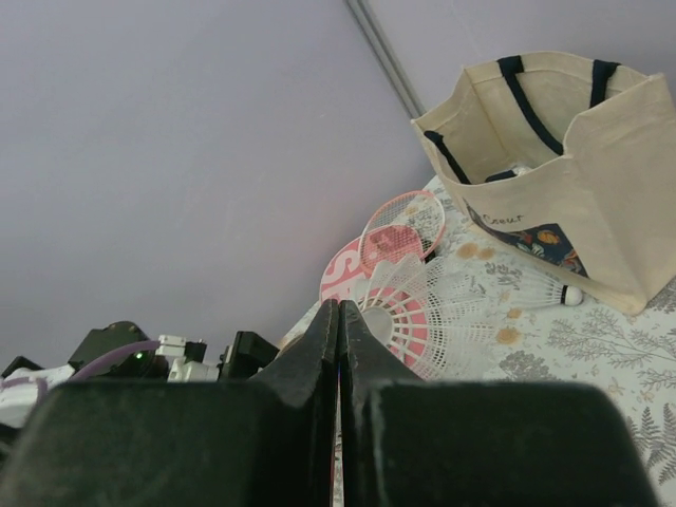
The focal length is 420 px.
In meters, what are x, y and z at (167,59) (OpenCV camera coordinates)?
(-0.298, -0.338, 0.700)

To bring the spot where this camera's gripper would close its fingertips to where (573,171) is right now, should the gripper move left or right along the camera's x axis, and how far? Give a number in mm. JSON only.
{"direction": "right", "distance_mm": 227}

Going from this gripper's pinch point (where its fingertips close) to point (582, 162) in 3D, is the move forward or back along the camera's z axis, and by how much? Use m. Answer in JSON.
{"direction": "forward", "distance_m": 0.251}

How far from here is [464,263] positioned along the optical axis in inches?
28.88

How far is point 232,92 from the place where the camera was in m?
0.77

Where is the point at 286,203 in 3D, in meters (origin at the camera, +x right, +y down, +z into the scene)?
(-0.117, -0.115, 0.875)

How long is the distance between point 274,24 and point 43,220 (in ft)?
1.74

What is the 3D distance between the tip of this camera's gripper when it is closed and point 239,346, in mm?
244

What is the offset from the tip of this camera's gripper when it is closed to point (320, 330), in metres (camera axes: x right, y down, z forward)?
(-0.004, 0.000, -0.039)

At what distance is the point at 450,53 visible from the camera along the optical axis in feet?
2.52

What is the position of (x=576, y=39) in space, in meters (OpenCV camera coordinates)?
(0.333, -0.310, 0.581)

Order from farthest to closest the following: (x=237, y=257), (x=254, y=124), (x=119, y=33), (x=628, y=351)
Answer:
1. (x=237, y=257)
2. (x=254, y=124)
3. (x=119, y=33)
4. (x=628, y=351)

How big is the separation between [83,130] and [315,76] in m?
0.43

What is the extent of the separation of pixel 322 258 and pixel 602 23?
2.120ft

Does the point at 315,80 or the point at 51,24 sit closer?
the point at 51,24

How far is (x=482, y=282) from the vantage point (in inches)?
26.80

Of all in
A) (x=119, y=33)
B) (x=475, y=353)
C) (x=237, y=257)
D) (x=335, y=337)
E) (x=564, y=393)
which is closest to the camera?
(x=564, y=393)

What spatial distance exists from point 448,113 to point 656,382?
442 millimetres

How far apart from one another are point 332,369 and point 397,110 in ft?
3.11

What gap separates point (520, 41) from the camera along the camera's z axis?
0.65 meters

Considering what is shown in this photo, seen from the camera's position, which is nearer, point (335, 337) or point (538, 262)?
point (335, 337)

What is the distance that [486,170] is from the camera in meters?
0.71

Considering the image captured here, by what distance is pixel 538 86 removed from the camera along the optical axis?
1.918ft

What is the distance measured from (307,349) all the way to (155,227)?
2.451ft

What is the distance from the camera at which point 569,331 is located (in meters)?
0.54

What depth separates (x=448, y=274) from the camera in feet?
2.42
